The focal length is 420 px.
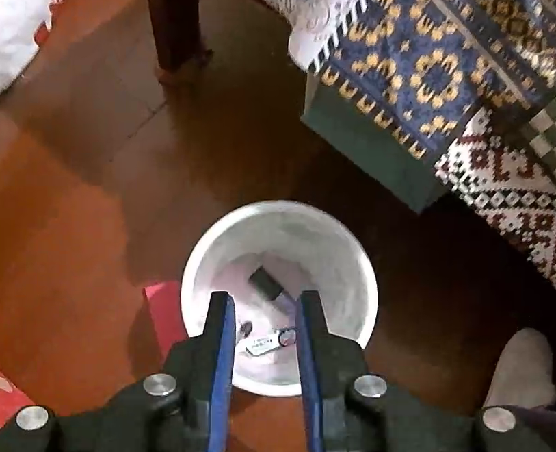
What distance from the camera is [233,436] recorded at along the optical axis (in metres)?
0.52

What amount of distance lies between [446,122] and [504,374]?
0.46 meters

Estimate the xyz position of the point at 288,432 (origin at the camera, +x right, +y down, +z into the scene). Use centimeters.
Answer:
(1.5, 28.6, 53.2)

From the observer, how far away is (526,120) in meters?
0.26

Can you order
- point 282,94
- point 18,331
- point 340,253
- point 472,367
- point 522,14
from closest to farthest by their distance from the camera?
point 522,14
point 340,253
point 18,331
point 472,367
point 282,94

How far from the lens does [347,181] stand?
0.63 meters

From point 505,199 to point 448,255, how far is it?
331mm

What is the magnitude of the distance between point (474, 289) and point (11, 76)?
0.85m

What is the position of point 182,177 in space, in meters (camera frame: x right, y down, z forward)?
(-0.140, -0.070, 0.603)

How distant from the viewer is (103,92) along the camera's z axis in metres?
0.62

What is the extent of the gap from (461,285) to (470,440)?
1.976 ft

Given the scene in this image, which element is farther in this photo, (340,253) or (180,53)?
(180,53)

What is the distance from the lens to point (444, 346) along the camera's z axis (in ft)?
1.91

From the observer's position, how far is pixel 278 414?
536 mm

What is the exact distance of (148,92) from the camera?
63.0 cm

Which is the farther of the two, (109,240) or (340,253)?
(109,240)

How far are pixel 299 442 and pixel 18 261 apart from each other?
0.48 meters

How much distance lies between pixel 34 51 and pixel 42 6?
0.08 meters

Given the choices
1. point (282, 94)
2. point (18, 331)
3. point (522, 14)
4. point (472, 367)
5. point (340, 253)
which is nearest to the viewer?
point (522, 14)

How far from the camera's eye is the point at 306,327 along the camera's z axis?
0.10 meters

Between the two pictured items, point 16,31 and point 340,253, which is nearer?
point 340,253

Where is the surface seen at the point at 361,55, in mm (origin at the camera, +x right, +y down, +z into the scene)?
(57, -114, 262)

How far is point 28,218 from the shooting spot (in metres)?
0.55
